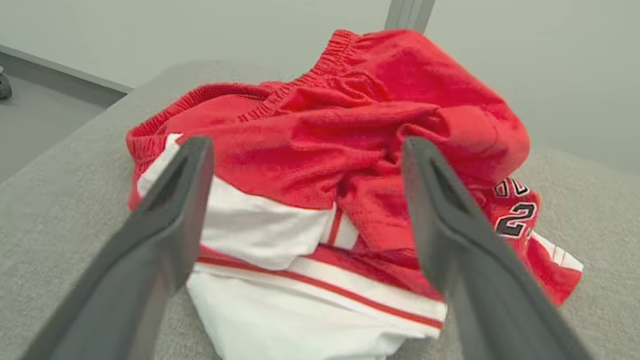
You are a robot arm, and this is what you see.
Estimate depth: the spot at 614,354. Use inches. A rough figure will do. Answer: around 10 inches
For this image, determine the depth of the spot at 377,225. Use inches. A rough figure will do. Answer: around 9 inches
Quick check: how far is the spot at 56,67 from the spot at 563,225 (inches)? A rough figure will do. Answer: around 38 inches
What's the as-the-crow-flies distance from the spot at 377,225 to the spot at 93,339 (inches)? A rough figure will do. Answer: around 6 inches
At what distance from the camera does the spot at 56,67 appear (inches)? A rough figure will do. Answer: around 37 inches
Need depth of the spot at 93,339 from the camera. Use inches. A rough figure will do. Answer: around 3 inches
